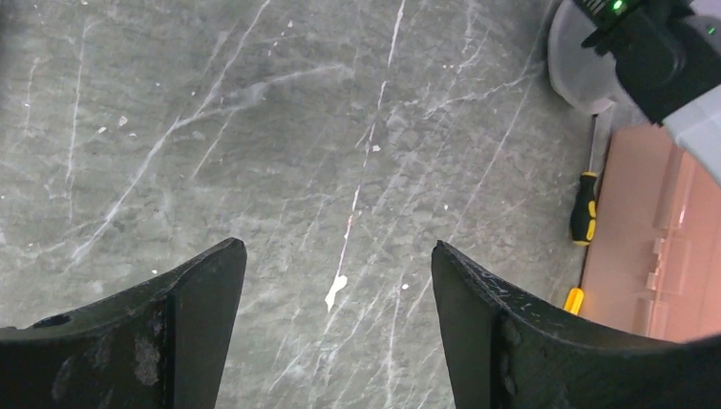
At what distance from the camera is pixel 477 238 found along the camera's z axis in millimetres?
476

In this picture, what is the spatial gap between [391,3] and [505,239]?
30.3 centimetres

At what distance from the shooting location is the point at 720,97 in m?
0.277

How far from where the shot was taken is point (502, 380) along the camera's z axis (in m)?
0.079

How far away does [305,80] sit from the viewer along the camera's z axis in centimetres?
33.1

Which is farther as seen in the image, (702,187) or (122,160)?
(702,187)

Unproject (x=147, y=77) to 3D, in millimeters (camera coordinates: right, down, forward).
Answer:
(-139, -83, 265)

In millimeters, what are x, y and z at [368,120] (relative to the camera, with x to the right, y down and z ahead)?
(7, -75, 371)

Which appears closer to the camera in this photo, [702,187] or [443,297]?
[443,297]

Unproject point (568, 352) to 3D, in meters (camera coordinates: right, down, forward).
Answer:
(0.028, 0.020, 0.055)

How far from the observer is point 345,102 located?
0.355 m

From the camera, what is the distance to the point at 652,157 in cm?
57.1

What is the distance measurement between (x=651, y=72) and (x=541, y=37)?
0.249 meters

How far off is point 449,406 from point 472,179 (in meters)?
0.262

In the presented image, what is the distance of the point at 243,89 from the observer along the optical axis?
0.303m

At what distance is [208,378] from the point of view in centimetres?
11.4

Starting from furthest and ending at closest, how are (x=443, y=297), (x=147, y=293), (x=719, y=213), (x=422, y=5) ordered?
(x=719, y=213) → (x=422, y=5) → (x=443, y=297) → (x=147, y=293)

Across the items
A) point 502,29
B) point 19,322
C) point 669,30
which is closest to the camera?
point 19,322

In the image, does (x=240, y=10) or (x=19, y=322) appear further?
(x=240, y=10)

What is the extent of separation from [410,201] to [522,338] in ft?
1.121

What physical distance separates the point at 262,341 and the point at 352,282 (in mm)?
95

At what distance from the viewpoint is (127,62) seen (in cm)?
25.8

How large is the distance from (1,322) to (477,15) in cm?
48.0
